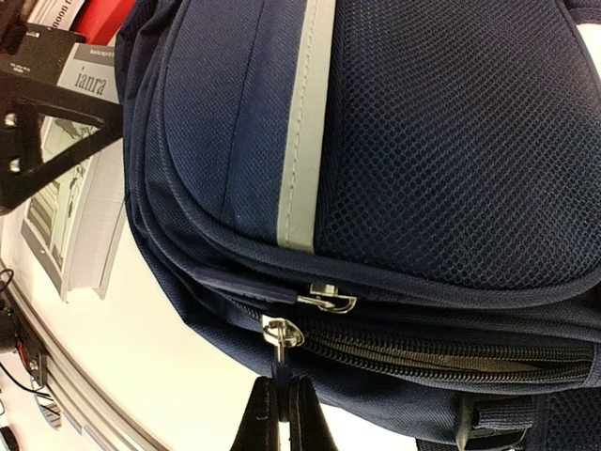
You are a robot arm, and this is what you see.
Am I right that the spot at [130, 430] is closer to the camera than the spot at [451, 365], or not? No
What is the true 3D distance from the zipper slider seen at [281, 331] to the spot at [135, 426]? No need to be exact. Measured in 3D, the distance from the zipper slider seen at [281, 331] to the spot at [135, 426] is 27 cm.
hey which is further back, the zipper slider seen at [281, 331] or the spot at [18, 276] Looking at the zipper slider seen at [281, 331] and the spot at [18, 276], the one further back is the spot at [18, 276].
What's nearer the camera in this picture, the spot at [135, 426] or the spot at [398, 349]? Between the spot at [398, 349] and the spot at [135, 426], the nearer to the camera turns out to be the spot at [398, 349].
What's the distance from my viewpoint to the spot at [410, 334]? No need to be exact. The range from the camera to the spot at [410, 334] is 10 cm.
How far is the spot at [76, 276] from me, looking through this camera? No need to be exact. The spot at [76, 276] has a depth from the camera of 24 cm.
